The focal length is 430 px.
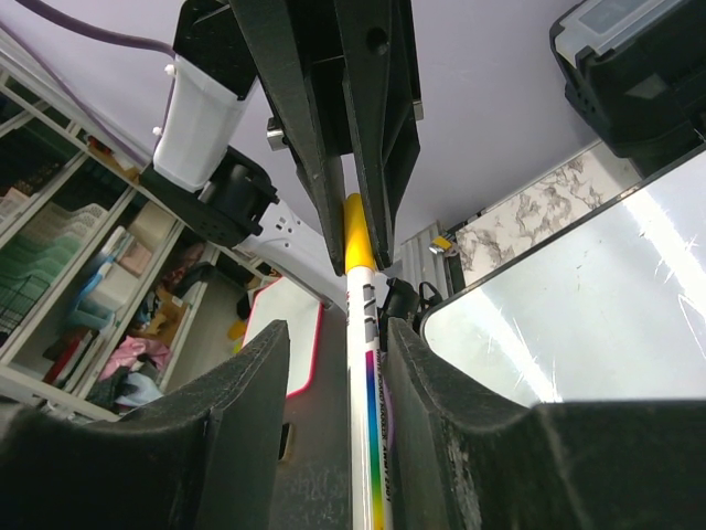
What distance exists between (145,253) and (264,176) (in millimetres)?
2059

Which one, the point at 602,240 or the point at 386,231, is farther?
the point at 602,240

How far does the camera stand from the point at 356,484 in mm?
105

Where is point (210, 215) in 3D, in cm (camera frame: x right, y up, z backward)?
(-15.7, 5.5, -46.6)

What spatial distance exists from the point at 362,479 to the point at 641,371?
32.3cm

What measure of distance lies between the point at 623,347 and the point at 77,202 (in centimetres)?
255.2

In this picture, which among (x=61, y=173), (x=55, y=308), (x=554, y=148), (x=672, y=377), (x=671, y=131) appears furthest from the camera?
(x=61, y=173)

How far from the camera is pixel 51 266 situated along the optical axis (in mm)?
1965

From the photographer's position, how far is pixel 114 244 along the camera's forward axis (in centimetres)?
218.0

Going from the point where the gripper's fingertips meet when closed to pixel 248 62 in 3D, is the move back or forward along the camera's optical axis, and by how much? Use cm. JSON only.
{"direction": "forward", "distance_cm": 12.6}

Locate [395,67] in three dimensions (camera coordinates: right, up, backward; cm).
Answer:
(1.6, 8.1, -17.6)

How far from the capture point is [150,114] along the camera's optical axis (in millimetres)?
718

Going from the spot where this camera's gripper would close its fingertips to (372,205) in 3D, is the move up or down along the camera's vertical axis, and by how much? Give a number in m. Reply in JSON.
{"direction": "up", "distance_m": 0.042}

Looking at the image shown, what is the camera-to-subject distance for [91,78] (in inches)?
26.82

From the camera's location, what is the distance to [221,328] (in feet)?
8.10

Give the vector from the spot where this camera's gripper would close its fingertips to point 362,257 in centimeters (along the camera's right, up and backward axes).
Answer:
(0.8, 2.3, -0.9)

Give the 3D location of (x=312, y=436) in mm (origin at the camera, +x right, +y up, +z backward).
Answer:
(-75, -293, -748)

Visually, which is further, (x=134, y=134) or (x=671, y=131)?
(x=134, y=134)

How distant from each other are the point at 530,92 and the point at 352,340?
26.53 inches

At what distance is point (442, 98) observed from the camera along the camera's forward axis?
0.69 metres

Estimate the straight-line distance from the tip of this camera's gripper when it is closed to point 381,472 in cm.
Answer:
5.4

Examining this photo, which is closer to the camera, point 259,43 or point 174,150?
point 259,43

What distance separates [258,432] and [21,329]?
2101 millimetres

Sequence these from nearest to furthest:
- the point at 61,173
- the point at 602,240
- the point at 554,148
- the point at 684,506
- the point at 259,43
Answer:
the point at 684,506, the point at 259,43, the point at 602,240, the point at 554,148, the point at 61,173

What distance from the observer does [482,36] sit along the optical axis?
0.63m

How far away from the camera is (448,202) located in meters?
0.83

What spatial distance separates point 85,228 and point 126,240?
0.19m
